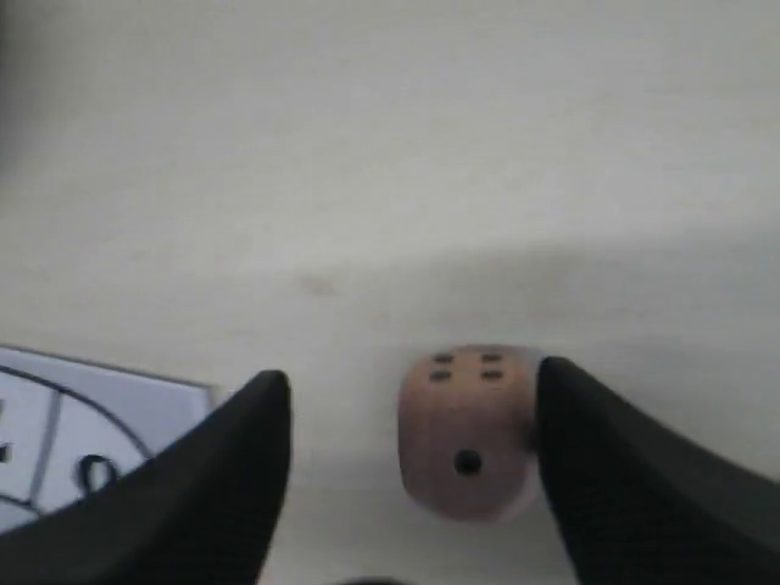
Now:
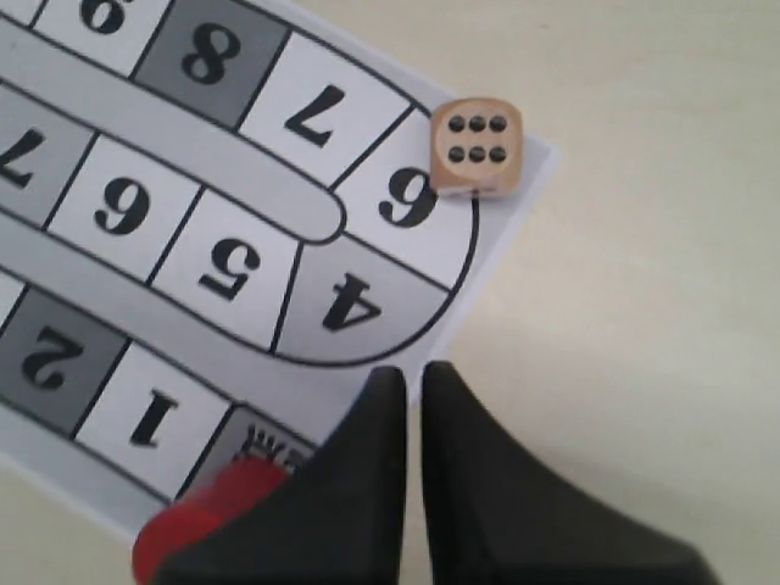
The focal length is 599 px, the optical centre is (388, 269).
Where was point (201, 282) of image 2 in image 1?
out of view
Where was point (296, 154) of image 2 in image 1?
out of view
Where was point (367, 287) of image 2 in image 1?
out of view
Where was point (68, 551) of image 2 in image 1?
out of view
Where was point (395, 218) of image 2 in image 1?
hidden
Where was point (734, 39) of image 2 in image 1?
[313, 196]
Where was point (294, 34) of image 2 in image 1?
out of view
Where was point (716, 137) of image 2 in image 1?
[337, 311]
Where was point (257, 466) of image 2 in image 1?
out of view
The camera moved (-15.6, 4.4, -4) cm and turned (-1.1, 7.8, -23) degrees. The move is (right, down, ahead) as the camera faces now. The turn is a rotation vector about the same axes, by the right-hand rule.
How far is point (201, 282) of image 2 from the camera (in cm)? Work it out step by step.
Same point in image 1: out of view, so can't triangulate
Depth by eye ≈ 22.9 cm
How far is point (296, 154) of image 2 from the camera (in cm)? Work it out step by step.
Same point in image 1: out of view, so can't triangulate
Depth by eye ≈ 22.7 cm
